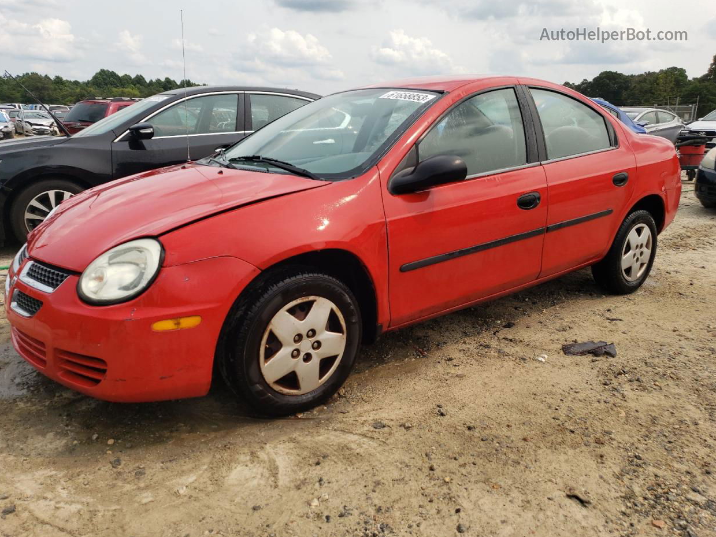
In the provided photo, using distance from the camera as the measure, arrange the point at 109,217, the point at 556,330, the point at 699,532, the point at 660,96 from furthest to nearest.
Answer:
the point at 660,96
the point at 556,330
the point at 109,217
the point at 699,532

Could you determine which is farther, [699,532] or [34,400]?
[34,400]

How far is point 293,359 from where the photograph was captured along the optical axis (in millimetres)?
2689

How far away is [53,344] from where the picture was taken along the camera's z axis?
2.44m

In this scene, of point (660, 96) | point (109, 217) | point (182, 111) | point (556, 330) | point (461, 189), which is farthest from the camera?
point (660, 96)

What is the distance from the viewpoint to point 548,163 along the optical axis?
3.66 metres

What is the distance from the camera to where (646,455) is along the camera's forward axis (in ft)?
8.21

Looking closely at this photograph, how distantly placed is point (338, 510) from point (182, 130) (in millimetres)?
4994

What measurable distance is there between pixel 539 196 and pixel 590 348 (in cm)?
95

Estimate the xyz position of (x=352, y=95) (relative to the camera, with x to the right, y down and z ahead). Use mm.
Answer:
(-32, -1068, 3764)

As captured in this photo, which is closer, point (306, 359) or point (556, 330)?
point (306, 359)

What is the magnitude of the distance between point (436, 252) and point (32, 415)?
206 centimetres

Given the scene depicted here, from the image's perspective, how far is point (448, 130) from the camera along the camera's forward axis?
3245 mm

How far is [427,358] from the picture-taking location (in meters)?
3.50

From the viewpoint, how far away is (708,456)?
2.50m

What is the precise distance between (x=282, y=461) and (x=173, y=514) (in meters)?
0.48

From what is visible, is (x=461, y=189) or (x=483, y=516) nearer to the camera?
(x=483, y=516)

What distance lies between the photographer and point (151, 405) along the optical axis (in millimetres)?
2918

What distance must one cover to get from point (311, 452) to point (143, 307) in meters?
0.90

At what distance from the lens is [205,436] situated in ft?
8.75

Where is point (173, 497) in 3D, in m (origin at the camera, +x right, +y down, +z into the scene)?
(-0.68, 0.84, 2.24)

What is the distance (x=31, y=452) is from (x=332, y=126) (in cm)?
221

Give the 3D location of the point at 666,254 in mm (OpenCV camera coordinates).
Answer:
(2995, -135, 5933)
